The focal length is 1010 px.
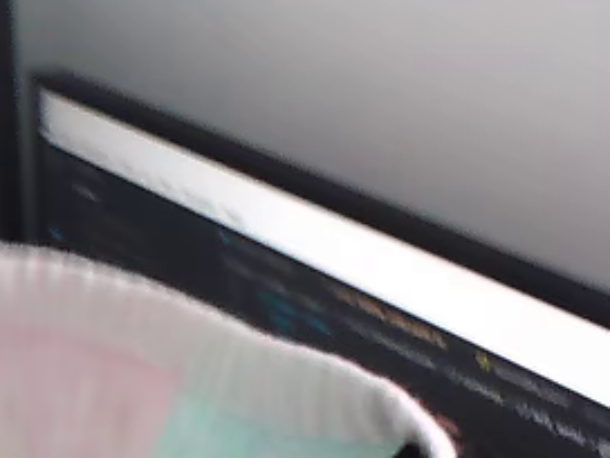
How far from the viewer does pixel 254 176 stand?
30.9 centimetres

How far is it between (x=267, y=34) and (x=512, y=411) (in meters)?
0.201

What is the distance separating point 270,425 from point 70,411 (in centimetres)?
3.7

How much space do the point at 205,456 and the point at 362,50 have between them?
24.4cm

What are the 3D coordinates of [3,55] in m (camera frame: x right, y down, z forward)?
(-0.110, -0.064, 0.394)

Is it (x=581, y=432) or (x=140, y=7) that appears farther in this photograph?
(x=140, y=7)

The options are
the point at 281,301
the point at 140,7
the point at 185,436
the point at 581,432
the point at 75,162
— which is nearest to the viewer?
the point at 185,436

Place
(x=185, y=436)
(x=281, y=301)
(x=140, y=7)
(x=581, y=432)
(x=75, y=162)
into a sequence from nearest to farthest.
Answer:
1. (x=185, y=436)
2. (x=581, y=432)
3. (x=281, y=301)
4. (x=75, y=162)
5. (x=140, y=7)

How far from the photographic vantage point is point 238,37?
41.0 cm

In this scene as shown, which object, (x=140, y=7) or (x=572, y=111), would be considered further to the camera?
(x=140, y=7)

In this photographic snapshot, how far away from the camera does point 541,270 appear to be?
25.3 cm

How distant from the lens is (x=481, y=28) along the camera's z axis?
349mm

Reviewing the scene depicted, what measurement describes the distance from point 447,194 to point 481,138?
0.086ft

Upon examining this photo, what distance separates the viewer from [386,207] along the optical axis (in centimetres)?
28.1

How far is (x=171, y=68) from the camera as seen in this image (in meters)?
0.434

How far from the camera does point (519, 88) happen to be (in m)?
0.347

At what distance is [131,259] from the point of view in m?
0.362

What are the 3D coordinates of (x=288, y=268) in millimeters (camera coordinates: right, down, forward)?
(-5, 12, 306)

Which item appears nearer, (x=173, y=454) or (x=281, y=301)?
(x=173, y=454)

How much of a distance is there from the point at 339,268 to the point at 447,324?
0.039 meters

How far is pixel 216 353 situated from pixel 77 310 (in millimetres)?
26

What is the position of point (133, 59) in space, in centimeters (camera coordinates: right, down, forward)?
(-7.1, -7.1, 44.3)

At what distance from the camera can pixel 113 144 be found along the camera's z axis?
1.161 feet
